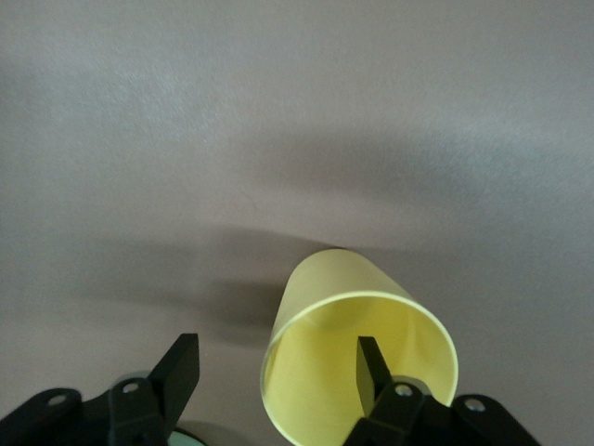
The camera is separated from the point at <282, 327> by twelve centimetres.
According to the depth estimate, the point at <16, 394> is twenty-two centimetres from the camera.
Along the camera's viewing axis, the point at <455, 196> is twenty centimetres out.
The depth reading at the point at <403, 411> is ten centimetres.
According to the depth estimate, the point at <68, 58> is eighteen centimetres from the camera.
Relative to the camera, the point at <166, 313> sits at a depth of twenty-one centimetres.
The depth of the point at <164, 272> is twenty-one centimetres.
